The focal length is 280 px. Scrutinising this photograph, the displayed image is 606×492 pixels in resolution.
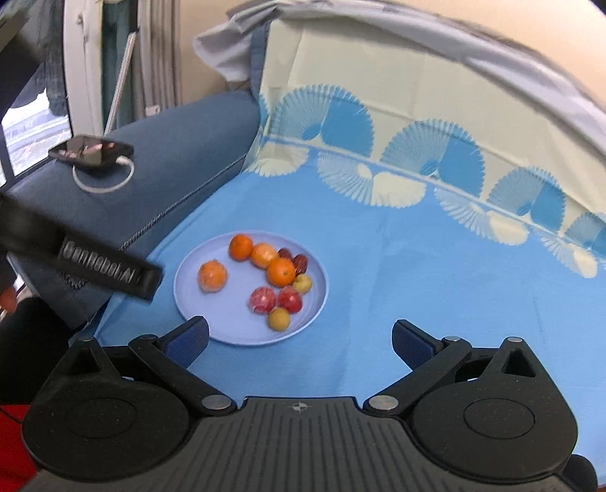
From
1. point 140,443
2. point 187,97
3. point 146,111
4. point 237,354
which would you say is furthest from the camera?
point 187,97

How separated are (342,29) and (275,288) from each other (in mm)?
639

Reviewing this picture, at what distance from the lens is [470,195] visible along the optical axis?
629 millimetres

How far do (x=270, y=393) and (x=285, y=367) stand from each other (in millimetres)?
35

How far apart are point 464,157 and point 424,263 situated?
35.5 cm

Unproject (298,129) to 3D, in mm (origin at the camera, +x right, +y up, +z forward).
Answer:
(-8, 316, 671)

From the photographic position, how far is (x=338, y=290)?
1.298 feet

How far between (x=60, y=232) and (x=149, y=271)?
0.046 m

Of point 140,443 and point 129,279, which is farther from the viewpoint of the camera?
point 129,279

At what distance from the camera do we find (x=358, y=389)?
282 millimetres

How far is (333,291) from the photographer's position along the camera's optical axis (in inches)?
15.47

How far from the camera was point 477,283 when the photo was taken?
1.378 ft

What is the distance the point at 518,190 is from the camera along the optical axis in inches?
22.62

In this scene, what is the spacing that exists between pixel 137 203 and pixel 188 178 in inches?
5.07

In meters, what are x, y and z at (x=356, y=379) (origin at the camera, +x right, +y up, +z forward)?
(0.061, -0.140, 0.291)

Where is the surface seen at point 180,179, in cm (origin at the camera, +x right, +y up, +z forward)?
(-20.8, 12.9, 44.7)

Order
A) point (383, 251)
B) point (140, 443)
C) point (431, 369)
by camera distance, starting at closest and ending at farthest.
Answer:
point (140, 443) < point (431, 369) < point (383, 251)

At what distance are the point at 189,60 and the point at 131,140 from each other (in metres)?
0.758

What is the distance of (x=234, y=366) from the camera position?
0.954 ft

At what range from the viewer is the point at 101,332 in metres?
0.278

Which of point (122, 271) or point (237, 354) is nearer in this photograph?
point (122, 271)

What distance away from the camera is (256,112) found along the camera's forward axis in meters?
0.661

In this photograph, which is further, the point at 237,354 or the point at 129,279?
the point at 237,354
